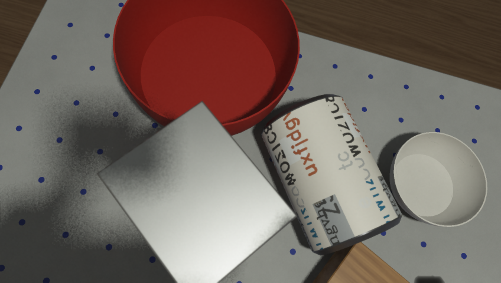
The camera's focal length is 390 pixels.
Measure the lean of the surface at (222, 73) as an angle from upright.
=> 90°.
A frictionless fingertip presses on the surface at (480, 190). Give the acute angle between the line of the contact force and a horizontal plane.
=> 10°.
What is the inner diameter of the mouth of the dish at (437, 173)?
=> 3.1 in.
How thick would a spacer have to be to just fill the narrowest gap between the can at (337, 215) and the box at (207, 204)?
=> 1.3 in.
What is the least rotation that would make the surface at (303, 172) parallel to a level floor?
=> 46°.
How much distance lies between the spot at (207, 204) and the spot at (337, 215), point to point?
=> 5.3 in.
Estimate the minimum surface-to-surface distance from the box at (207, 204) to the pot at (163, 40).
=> 1.0 in.
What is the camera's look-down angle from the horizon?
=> 72°.
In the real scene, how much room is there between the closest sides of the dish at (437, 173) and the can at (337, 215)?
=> 0.4 in.
